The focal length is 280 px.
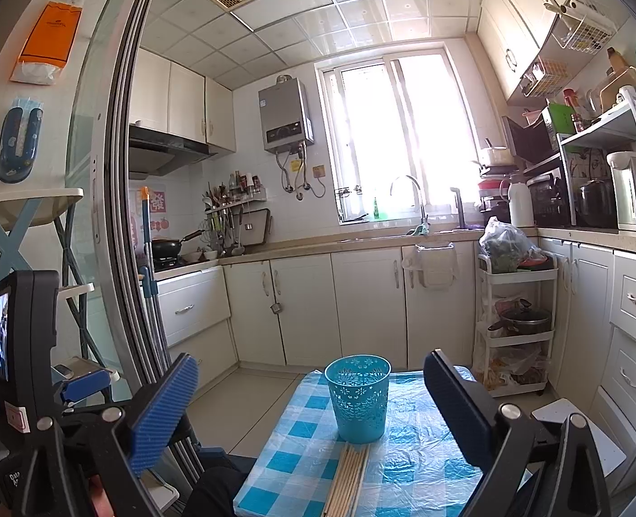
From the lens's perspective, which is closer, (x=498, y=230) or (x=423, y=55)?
(x=498, y=230)

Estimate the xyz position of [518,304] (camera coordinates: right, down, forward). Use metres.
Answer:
(0.954, 0.200, 1.051)

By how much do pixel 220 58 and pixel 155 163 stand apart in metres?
0.931

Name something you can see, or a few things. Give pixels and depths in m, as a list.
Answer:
- chopsticks (347, 483): 0.355 m
- basket (359, 398): 0.446 m

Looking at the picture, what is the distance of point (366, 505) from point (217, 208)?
84.85 inches

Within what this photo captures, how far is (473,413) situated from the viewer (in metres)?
0.070

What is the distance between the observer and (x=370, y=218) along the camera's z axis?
1.939m

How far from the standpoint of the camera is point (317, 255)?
1.477m

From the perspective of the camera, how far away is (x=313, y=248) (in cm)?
148.3

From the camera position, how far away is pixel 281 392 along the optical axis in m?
1.431

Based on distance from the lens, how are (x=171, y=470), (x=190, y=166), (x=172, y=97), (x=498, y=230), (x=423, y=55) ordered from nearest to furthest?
1. (x=171, y=470)
2. (x=498, y=230)
3. (x=172, y=97)
4. (x=423, y=55)
5. (x=190, y=166)

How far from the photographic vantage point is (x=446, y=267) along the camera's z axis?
113.6cm

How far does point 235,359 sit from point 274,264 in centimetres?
73.5

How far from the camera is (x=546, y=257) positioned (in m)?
0.886

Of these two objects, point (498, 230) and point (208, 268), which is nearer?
point (498, 230)

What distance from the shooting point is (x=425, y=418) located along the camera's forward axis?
0.508m

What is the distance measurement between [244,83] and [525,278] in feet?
8.170

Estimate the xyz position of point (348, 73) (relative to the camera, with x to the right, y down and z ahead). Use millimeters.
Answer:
(261, -1542, 1920)
